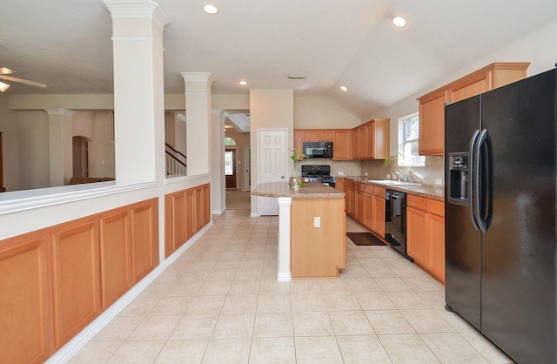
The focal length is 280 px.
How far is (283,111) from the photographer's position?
21.0ft

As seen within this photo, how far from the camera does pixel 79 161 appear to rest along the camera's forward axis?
28.7 feet

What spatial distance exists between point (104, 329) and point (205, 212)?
10.2ft

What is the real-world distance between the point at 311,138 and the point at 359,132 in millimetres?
1152

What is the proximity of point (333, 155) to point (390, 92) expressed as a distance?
222 centimetres

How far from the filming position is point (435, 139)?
323cm

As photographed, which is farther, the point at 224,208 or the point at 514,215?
the point at 224,208

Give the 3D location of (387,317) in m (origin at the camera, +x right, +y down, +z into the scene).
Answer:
(0.84, 1.04, 2.16)

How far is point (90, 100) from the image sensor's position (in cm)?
665

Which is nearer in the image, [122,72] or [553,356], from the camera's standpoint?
[553,356]

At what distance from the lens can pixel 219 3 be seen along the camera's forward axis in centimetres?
297

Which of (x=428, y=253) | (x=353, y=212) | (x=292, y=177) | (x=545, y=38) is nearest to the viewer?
(x=545, y=38)

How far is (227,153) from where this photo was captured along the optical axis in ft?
43.0

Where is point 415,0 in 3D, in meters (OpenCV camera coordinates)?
(1.31, -1.73, 2.68)

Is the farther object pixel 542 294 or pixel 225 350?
pixel 225 350

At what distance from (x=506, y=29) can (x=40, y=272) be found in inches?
154

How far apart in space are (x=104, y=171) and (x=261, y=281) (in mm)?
8028

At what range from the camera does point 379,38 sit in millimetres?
3631

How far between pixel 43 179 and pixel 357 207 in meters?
7.57

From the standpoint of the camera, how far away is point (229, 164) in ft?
43.4

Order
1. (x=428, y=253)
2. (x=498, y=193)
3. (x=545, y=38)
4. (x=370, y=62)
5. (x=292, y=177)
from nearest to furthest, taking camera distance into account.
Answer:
(x=498, y=193)
(x=545, y=38)
(x=428, y=253)
(x=292, y=177)
(x=370, y=62)

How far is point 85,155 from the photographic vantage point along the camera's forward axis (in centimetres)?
886

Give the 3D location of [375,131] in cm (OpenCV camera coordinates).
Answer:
(188, -99, 545)
